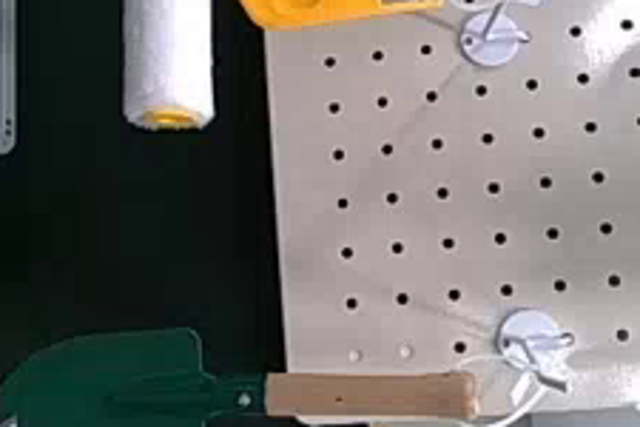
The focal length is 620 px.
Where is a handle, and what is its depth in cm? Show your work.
Pixel: (436, 397)
Endpoints: (268, 397), (476, 397)
Size in pixels = 476 - 268 = 208 px
Real size ≈ 8.7 cm
Distance from the camera = focal length · real size / size in pixels = 620 · 8.7 / 208 = 25.9 cm
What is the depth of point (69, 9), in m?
0.425
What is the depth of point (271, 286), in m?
0.380
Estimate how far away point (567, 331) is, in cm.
33.4
